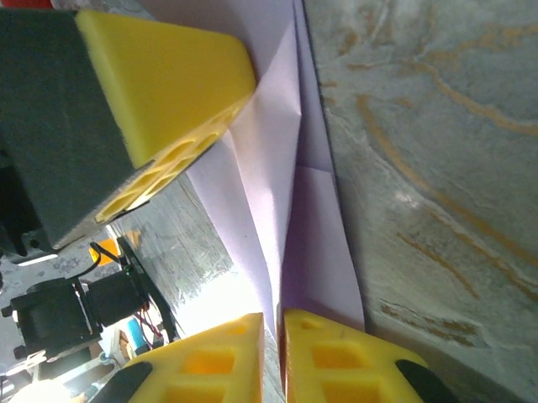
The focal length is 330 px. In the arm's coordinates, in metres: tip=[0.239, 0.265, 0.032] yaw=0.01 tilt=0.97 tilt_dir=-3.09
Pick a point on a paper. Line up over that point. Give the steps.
Paper: at (277, 151)
Going straight down, the gripper lands at: (307, 306)
Offset right in the picture ≈ -0.014 m
Offset up in the picture ≈ 0.046 m
Picture right, in the arm's axes = (cos(yaw), sin(yaw)) = (cos(0.01), sin(0.01)) = (1.000, 0.010)
Picture up, in the arm's axes = (-sin(yaw), cos(yaw)) = (-0.010, 1.000)
Move = offset right * picture right + offset up * picture up = -0.014 * (1.000, 0.010) + 0.046 * (-0.010, 1.000) = (-0.014, 0.046) m
Goal = tip + move = (0.239, 0.265) + (-0.014, 0.046) = (0.225, 0.311) m
Distance to move = sqrt((-0.014)^2 + 0.046^2) = 0.048 m
Lined up before the move (within 0.02 m)? 0.048 >= 0.02, so no
